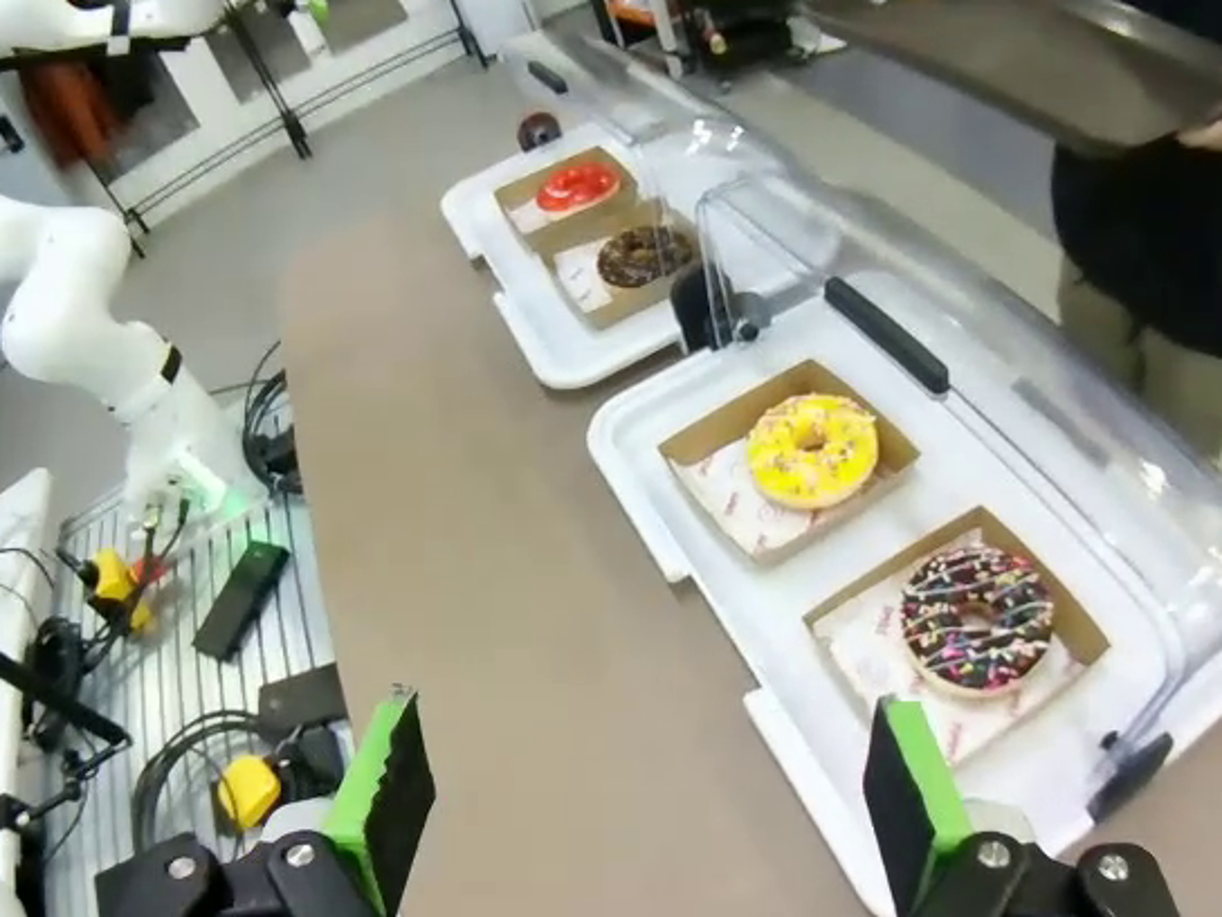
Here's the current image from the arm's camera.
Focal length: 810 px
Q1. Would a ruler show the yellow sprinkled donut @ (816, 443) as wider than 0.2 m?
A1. No

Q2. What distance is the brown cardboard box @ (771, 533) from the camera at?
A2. 55.4 cm

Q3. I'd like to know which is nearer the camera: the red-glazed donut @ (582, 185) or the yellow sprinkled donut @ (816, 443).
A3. The yellow sprinkled donut

